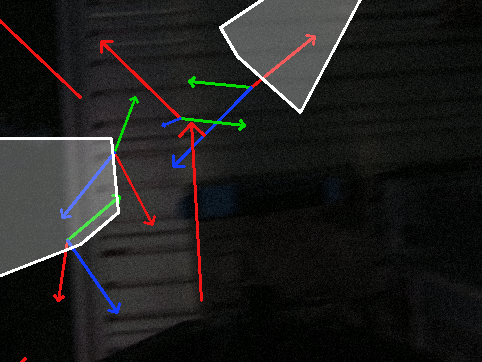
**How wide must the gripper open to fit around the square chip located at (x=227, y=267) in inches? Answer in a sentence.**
A grasp on the square chip located at (x=227, y=267) requires a jaw opening of about 1.3in.

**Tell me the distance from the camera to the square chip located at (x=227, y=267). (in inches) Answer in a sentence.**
The depth of the square chip located at (x=227, y=267) is 13.9in.

